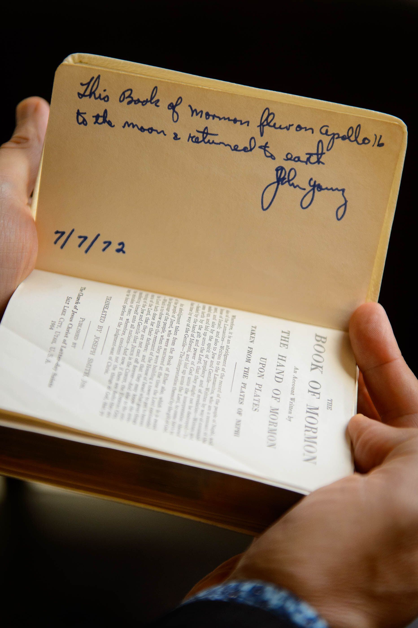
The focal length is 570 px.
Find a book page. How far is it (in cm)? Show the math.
Location: (217, 191)
Edges: (44, 155), (390, 223)
Size in the image = √((390 − 44)² + (223 − 155)²) = 353 px
True size ≈ 12.0 cm
Depth = focal length × true size ÷ size in the image = 570 × 12.0 ÷ 353 = 19.4 cm
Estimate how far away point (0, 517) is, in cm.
21.2
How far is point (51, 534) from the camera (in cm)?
20.7
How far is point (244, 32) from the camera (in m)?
0.24
